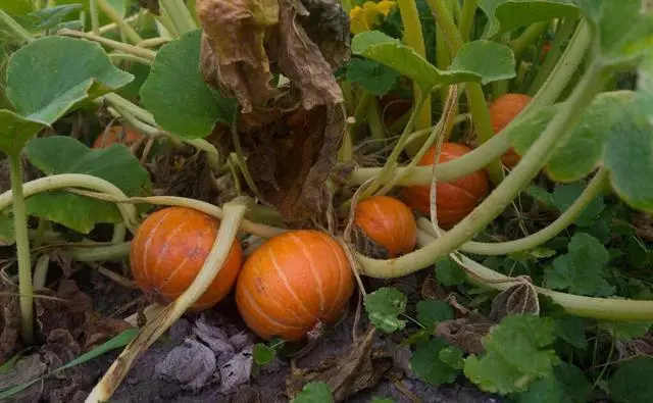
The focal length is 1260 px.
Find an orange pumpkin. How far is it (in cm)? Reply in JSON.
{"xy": [294, 285], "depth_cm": 177.2}
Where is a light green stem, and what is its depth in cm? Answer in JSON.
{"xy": [502, 191], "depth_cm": 157.7}
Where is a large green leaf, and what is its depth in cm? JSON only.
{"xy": [424, 71], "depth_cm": 166.2}
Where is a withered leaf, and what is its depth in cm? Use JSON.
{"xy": [465, 332], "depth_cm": 170.3}
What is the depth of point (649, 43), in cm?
130.1
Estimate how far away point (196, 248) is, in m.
1.813
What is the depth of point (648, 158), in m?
1.388
